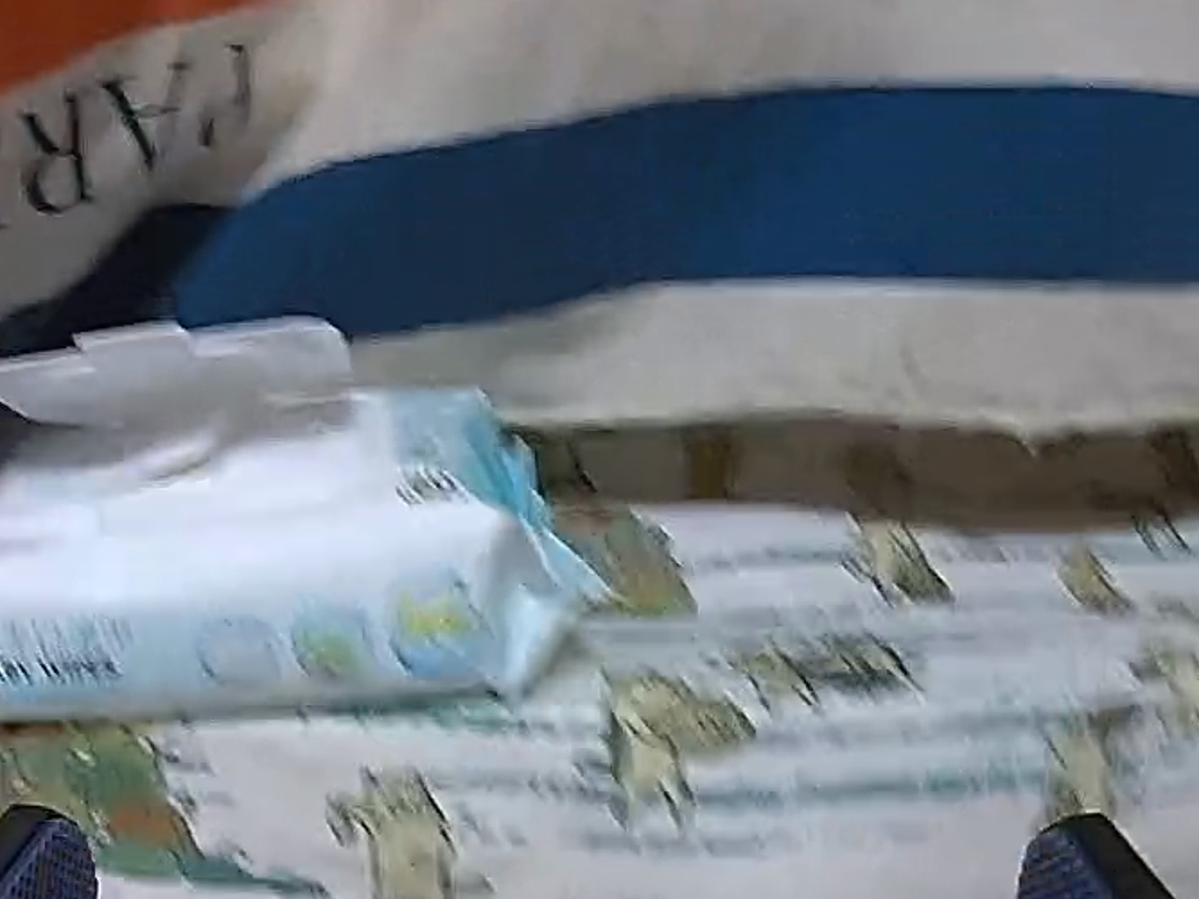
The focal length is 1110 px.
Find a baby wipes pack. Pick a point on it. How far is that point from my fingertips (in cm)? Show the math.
Where the fingertips would meet: at (544, 784), depth ~ 13.1 cm
Baby wipes pack: at (200, 524), depth ~ 26.6 cm
Forward = object depth - fingertip depth = 26.6 - 13.1 = 13.5 cm
Right of the fingertips ~ -8.6 cm
Down from the fingertips ~ -2.8 cm
Straight-line distance = sqrt(forward**2 + right**2 + down**2) = sqrt(13.5**2 + (-8.6)**2 + (-2.8)**2) = 16.2 cm
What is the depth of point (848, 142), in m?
0.319
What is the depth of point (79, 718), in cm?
26.9
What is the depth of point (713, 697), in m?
0.291
